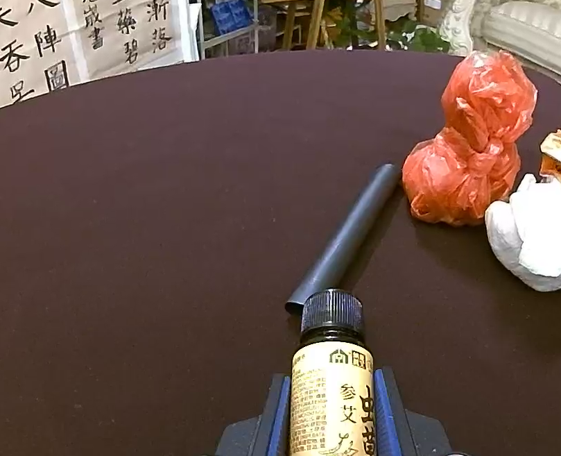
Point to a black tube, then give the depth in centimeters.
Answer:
(347,232), 16.7 centimeters

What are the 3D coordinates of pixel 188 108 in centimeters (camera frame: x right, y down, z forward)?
(-6.2, -8.0, 27.2)

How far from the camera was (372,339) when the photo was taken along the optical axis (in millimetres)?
138

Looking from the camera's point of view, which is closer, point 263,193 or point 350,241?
point 350,241

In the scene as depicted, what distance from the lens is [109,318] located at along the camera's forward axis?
0.491 ft

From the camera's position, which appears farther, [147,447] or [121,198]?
[121,198]

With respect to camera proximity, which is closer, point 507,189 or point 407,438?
point 407,438

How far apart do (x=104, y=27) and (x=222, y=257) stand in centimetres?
102.6

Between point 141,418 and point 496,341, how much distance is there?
0.125 metres

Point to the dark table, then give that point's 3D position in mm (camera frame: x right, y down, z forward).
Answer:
[49,301], at (-97, 27, 157)

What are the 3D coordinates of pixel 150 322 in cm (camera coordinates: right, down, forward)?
(-4.8, 3.3, 14.8)

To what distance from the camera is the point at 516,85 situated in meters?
0.145

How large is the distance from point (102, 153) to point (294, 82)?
141 mm

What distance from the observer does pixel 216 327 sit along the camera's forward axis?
0.475 ft

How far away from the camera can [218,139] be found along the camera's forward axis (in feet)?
0.785

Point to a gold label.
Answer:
(333,440)

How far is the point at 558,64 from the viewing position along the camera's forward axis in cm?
122.9

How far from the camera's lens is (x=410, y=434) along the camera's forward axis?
0.083 m

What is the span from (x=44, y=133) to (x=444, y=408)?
298 mm

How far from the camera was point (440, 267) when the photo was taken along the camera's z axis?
0.161m
